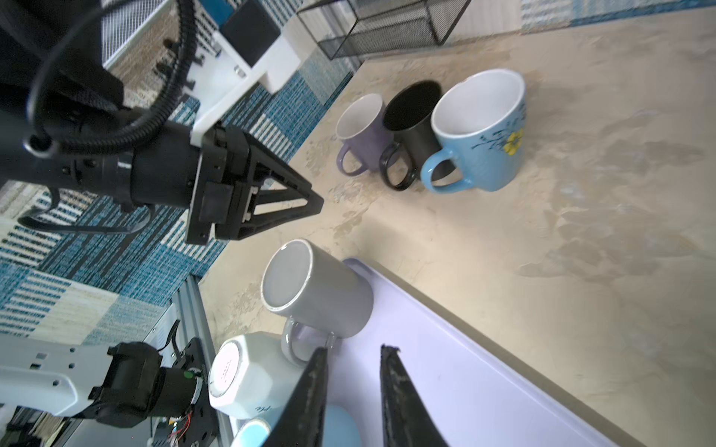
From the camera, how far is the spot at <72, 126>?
137 mm.
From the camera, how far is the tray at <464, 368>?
233 mm.
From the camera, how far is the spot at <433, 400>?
235 mm.
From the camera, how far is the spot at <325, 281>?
252 mm.
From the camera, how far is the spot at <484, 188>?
301 mm.
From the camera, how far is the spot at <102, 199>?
523 mm.
